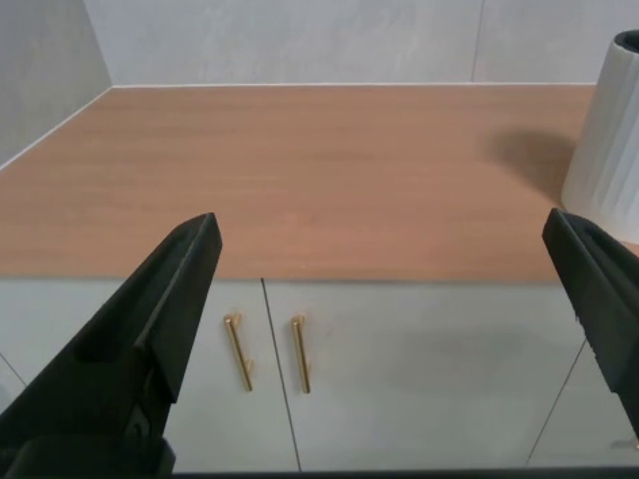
**Question:** Is the surface at 211,73 at a shallower depth than the surface at 253,348?
**Answer:** no

**Question:** distance from camera to the surface at 15,382? No need to be exact.
**Answer:** 666 millimetres

**Question:** does the surface at 354,53 sit closer to the lens than the surface at 559,135 does
**Answer:** no

**Question:** Tell me the distance from the viewpoint to the surface at 512,149. No need to be exact.
**Answer:** 682 millimetres

